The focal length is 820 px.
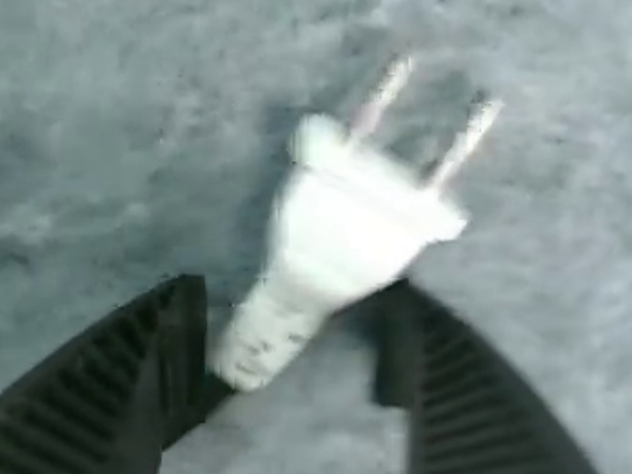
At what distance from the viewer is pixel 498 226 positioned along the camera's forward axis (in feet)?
0.376

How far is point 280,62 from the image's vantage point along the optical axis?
0.111 m

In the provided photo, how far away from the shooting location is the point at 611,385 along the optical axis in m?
0.120

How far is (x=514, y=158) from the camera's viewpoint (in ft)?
0.364

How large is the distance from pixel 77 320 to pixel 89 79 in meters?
0.039

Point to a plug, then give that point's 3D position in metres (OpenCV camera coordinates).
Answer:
[344,220], at (0.004, -0.002, 0.111)

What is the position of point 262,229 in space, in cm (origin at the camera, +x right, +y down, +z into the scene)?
(-0.8, -0.1, 12.0)

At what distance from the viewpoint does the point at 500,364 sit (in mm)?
107

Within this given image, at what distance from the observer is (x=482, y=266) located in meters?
0.117

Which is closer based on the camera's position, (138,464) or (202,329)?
(138,464)

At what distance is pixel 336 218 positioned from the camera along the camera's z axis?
11.1 centimetres

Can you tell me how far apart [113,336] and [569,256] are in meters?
0.062

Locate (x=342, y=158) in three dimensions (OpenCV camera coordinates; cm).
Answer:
(0.4, -1.0, 11.0)

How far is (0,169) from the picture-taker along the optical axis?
12.4cm

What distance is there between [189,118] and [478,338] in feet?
0.163

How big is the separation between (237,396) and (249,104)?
4.6 centimetres
